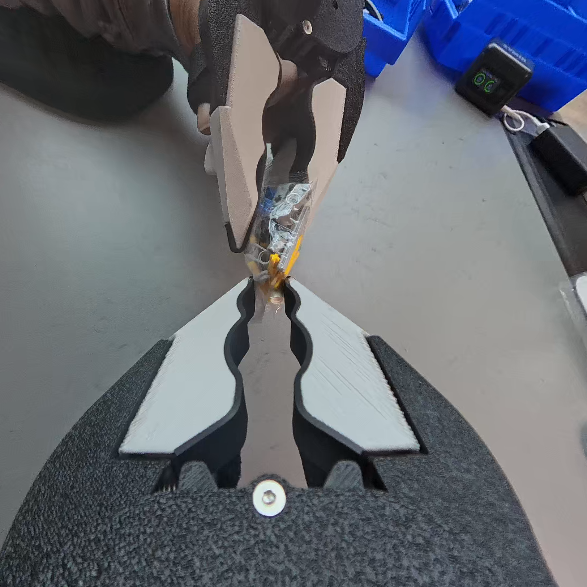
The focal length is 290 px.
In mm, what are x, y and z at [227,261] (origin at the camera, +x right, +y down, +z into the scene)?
(-49, -22, 212)

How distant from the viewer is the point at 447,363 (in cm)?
24.3

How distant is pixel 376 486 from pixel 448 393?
0.661 feet

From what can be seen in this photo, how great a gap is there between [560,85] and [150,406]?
2.483 feet

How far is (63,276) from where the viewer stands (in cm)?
16.8

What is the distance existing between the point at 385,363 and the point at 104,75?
28.8 centimetres

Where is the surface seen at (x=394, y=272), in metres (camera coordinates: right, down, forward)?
(0.088, -0.017, 0.268)

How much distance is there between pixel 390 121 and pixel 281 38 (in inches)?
10.49

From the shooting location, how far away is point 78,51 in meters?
0.224

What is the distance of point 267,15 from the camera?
5.79 inches

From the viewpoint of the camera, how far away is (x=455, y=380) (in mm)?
239

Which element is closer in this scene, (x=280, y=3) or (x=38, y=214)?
(x=280, y=3)

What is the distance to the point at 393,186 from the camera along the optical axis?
1.059 feet

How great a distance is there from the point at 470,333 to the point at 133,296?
0.898 feet

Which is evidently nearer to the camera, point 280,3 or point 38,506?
point 38,506

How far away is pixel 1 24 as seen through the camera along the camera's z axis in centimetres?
21.1

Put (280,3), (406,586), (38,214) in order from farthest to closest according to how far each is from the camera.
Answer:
(38,214)
(280,3)
(406,586)

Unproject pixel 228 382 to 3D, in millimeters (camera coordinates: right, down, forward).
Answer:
(-18, 25, 77)

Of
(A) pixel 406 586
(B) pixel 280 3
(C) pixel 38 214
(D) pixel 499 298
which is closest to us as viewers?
(A) pixel 406 586

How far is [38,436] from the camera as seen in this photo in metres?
0.130

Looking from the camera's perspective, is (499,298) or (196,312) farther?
(499,298)

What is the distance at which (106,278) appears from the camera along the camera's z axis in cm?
17.6

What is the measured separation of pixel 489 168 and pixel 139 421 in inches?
19.20
